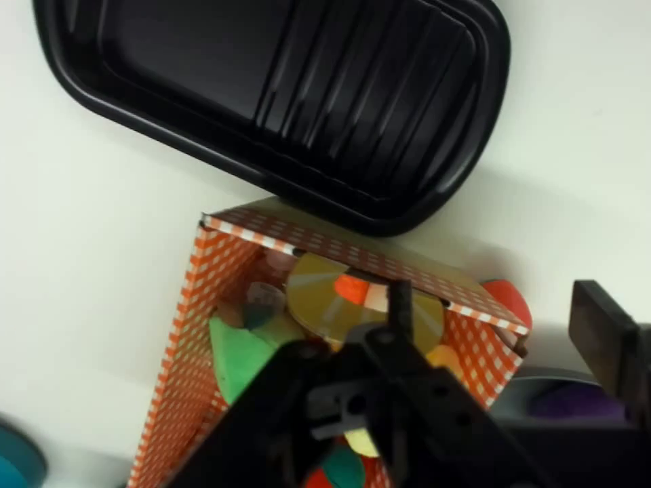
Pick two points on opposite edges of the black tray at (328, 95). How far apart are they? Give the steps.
Real size ~ 22.7 cm
Edge pixels: (107, 117), (496, 117)
Size in pixels = 496 - 107 = 389 px
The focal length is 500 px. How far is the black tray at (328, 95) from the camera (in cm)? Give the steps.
Depth = focal length * real size / size in pixels = 500 * 22.7 / 389 = 29.2 cm
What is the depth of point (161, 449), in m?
0.33
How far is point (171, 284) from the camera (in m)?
0.38
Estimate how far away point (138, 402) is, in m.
0.44
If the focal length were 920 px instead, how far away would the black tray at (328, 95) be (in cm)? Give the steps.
Depth = focal length * real size / size in pixels = 920 * 22.7 / 389 = 53.7 cm
